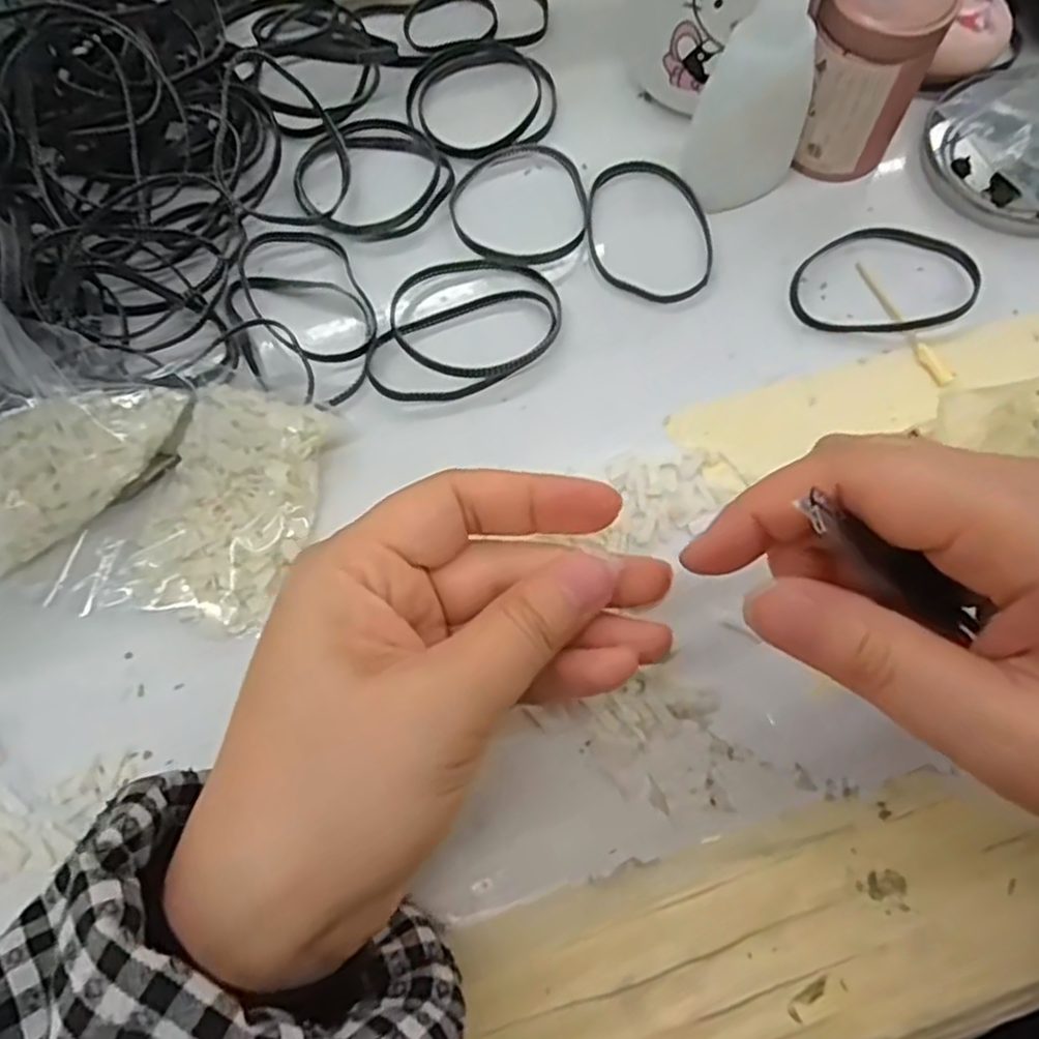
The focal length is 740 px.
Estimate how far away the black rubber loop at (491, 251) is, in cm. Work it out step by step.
Edge pixels: (448, 205), (588, 205)
True size ~ 5.7 cm
Size in the image = 588 - 448 = 140 px
Depth = focal length * true size / size in the image = 740 * 5.7 / 140 = 30.1 cm
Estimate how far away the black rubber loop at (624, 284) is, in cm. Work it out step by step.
Edge pixels: (648, 161), (649, 302)
True size ~ 5.6 cm
Size in the image = sqrt((649 - 648)**2 + (302 - 161)**2) = 141 px
Depth = focal length * true size / size in the image = 740 * 5.6 / 141 = 29.4 cm
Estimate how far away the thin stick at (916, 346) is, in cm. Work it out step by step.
Edge pixels: (855, 265), (952, 383)
True size ~ 5.7 cm
Size in the image = sqrt((952 - 855)**2 + (383 - 265)**2) = 153 px
Depth = focal length * true size / size in the image = 740 * 5.7 / 153 = 27.6 cm
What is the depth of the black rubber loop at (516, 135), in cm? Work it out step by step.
Edge pixels: (405, 101), (556, 101)
True size ~ 6.5 cm
Size in the image = 556 - 405 = 151 px
Depth = focal length * true size / size in the image = 740 * 6.5 / 151 = 31.9 cm
